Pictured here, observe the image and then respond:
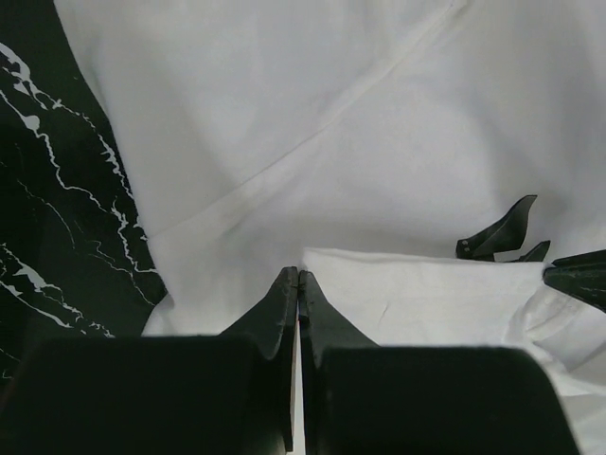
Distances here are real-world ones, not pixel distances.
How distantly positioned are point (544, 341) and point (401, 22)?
8.37 inches

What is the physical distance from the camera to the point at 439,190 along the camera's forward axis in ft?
0.697

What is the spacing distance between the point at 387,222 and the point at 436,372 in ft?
0.609

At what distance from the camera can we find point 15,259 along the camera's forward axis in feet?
0.619

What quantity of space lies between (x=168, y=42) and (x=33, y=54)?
0.061 metres

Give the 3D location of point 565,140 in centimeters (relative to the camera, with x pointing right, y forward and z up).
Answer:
(15.5, 21.6, 5.3)

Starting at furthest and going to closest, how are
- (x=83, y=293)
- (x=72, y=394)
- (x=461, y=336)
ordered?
(x=461, y=336)
(x=83, y=293)
(x=72, y=394)

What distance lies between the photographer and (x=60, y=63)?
0.170 meters

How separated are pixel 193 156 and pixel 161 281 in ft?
0.230

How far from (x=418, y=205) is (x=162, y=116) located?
0.146 metres

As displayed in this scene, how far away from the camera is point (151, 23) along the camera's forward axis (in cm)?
17.1

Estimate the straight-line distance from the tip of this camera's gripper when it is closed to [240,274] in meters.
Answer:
0.068

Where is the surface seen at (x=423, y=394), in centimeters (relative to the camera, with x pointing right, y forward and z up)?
(1.0, 3.0, -1.4)

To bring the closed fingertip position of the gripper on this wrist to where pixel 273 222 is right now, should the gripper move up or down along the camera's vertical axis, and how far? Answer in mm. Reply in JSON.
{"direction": "up", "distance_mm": 24}

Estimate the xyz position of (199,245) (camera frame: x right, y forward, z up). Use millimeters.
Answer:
(-57, 201, -8)

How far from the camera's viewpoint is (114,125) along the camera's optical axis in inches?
7.08

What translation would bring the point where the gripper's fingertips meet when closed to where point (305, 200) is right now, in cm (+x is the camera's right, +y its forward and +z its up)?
(0.2, 5.4, 3.6)

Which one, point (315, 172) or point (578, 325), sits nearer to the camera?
point (315, 172)

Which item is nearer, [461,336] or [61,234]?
[61,234]

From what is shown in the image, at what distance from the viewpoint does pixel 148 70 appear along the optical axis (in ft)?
0.578

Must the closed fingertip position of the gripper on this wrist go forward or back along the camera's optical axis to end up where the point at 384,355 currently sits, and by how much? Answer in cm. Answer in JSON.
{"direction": "back", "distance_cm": 11.7}

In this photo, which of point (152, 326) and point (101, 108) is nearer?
point (101, 108)

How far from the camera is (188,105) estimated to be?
0.601 ft

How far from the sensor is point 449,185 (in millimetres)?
213

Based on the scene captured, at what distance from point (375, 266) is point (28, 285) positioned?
0.186 meters

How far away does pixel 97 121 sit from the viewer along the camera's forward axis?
0.586 ft

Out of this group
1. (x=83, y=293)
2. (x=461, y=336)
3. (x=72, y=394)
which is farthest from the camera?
(x=461, y=336)
